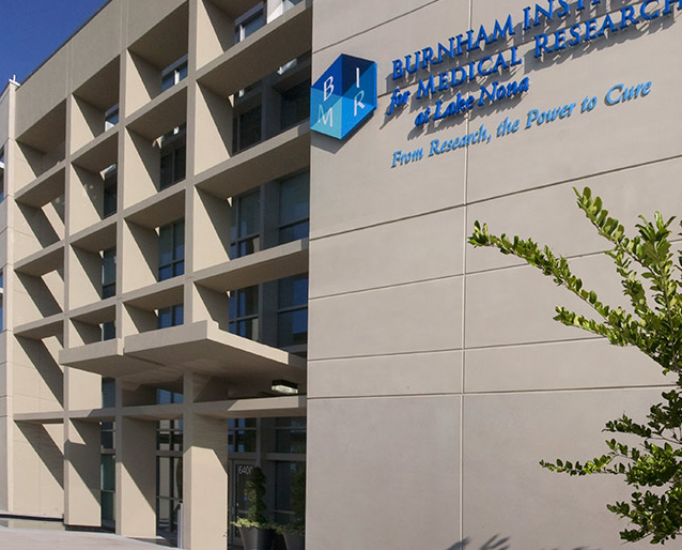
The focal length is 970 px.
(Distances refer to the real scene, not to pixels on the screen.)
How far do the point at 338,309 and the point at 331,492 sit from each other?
11.4ft

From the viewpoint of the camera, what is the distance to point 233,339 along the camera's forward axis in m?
21.4

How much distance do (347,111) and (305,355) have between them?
6.74m

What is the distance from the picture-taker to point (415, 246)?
57.5 feet

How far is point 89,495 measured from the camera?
3371 cm

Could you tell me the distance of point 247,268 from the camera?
22359mm

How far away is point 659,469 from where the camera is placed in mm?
7947

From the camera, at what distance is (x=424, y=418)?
17.1m

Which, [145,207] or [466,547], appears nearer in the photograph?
[466,547]

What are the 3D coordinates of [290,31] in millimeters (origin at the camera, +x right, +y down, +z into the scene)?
(-1174, -5601, 22037)

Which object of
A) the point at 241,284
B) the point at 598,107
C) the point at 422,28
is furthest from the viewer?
the point at 241,284

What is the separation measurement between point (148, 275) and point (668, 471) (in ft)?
76.1

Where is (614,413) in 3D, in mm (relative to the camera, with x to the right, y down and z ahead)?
(3910, 1970, 14017)

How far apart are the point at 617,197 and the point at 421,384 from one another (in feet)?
16.5

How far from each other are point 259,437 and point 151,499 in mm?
5077

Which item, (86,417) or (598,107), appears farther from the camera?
(86,417)

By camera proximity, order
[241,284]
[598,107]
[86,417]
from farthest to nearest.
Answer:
[86,417], [241,284], [598,107]

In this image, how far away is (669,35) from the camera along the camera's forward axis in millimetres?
13867

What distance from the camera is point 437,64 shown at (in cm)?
1742

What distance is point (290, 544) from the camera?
22.8 metres

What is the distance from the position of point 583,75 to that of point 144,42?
17.2 meters

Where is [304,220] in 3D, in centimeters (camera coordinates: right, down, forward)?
(-98, -145, 2583)
